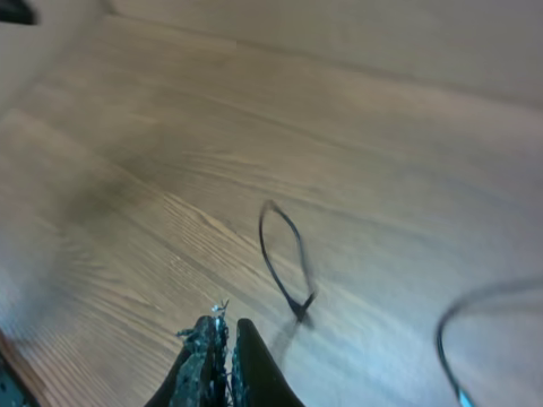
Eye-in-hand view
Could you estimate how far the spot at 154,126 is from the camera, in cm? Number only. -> 72.5
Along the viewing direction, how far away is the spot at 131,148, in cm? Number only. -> 70.7
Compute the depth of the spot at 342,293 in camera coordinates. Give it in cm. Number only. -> 49.0
